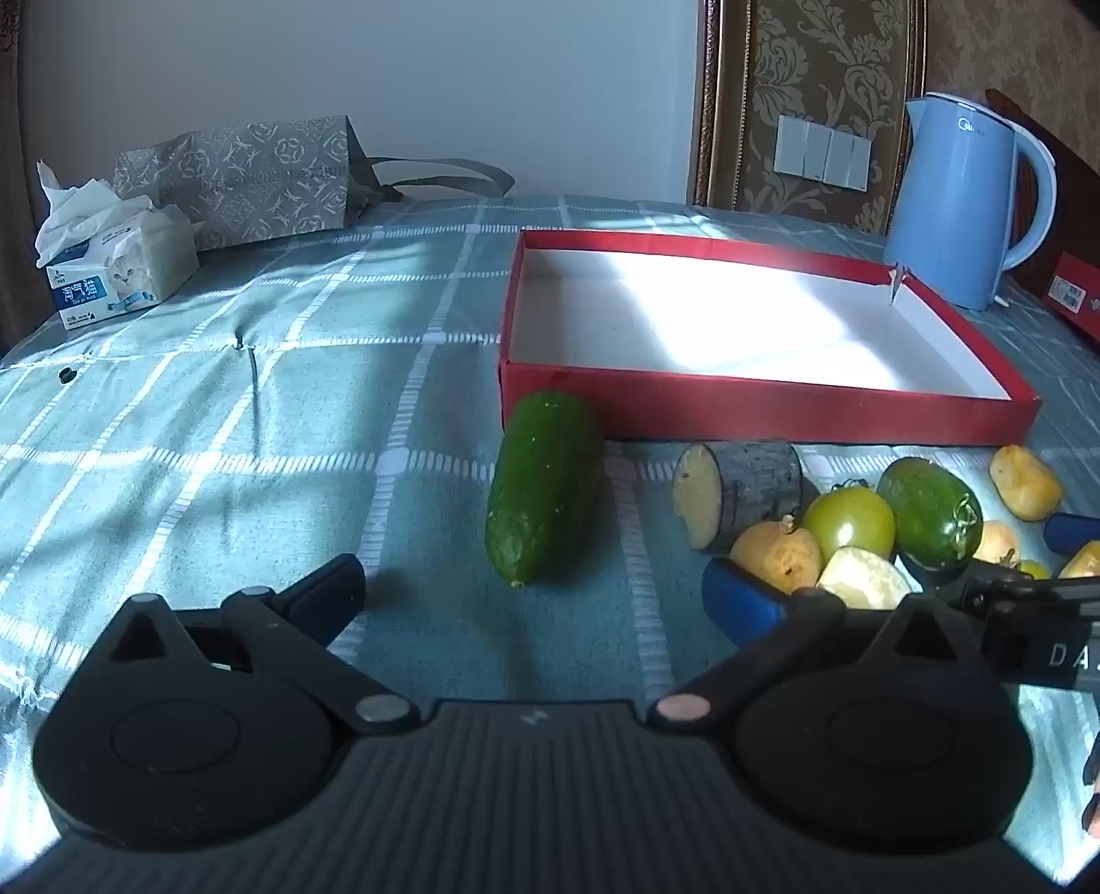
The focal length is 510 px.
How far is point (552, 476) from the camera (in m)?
0.152
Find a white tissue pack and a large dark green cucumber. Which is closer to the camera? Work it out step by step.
White tissue pack: pixel (112, 256), depth ≈ 30.1 cm
Large dark green cucumber: pixel (551, 448), depth ≈ 16.0 cm
Compare the depths: 16.0 < 30.1
Answer: large dark green cucumber
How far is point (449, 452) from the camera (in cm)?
20.0
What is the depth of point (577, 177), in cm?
66.3
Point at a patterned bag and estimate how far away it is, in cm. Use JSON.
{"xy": [254, 181], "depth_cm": 41.1}
